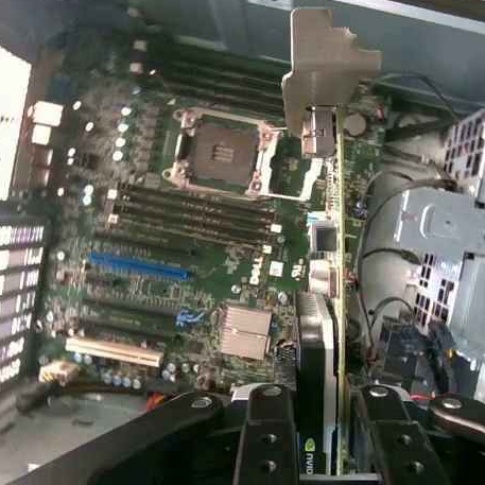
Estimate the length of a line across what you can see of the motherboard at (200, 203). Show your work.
Real span: about 30.7 cm
Endpoints: (171, 383), (224, 56)
Span in pixels = sqrt((224 - 171)^2 + (383 - 56)^2) = 331 px
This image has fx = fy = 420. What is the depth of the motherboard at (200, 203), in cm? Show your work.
Depth = focal length * real span / span in pixels = 420 * 30.7 / 331 = 39.0 cm
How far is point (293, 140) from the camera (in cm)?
38.8
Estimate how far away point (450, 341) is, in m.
0.306
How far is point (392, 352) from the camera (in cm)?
32.2
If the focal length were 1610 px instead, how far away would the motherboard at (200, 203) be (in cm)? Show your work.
Depth = focal length * real span / span in pixels = 1610 * 30.7 / 331 = 149.3 cm
